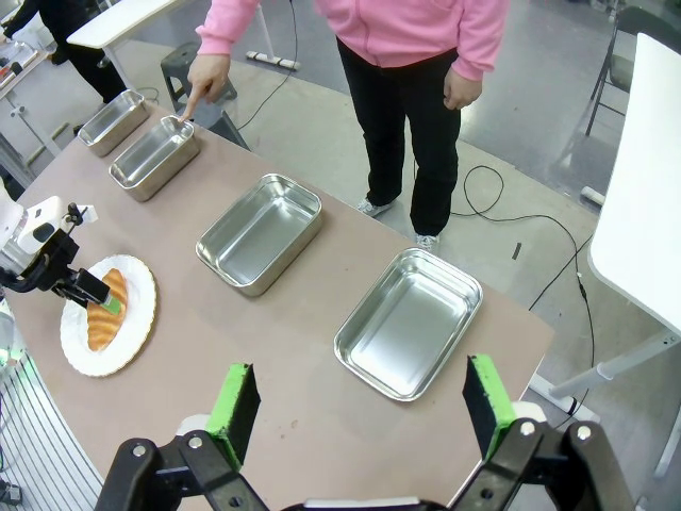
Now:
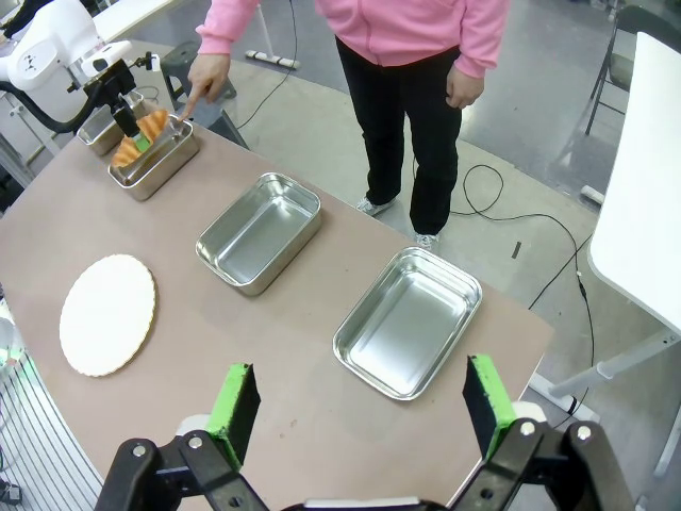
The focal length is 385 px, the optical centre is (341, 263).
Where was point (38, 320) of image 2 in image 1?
[39, 321]
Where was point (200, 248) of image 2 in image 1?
[201, 249]
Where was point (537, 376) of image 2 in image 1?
[538, 377]
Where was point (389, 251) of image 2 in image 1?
[390, 252]
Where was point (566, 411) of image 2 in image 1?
[566, 412]
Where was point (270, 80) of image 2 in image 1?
[271, 81]
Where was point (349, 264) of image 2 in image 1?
[350, 265]
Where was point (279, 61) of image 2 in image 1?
[279, 62]
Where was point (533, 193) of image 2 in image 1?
[533, 194]
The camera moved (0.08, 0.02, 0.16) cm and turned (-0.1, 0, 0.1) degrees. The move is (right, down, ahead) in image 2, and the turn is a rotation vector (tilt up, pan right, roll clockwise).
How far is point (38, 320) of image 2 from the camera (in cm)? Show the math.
In image 1: (39, 321)
Lens distortion: too large to triangulate
Depth ≈ 59.7 cm
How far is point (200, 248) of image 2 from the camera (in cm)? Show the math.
In image 1: (201, 249)
Lens distortion: small
Corrected for the turn = (201, 249) rotated by (0.1, 0, -0.1) degrees = (201, 249)
Shift in x = 201 − 200 = 1 px, too small to triangulate
Depth ≈ 55.9 cm
